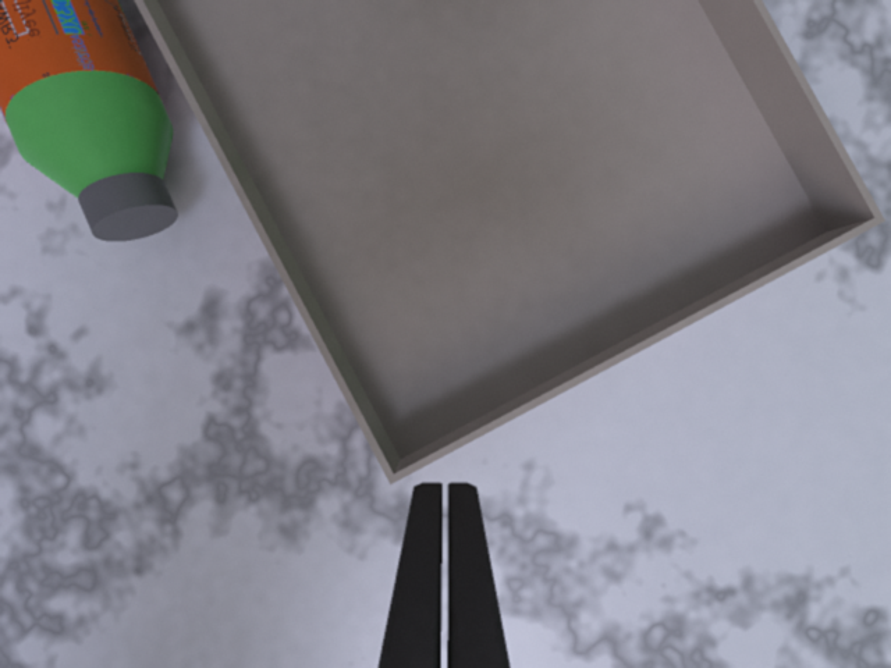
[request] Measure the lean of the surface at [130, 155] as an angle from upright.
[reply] 34°.
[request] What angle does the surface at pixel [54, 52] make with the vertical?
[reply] 70°.
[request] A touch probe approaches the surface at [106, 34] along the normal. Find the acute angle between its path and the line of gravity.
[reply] 62°.
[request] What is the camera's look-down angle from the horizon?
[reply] 89°.
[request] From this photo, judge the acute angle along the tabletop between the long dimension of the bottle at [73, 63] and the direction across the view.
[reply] 66°.
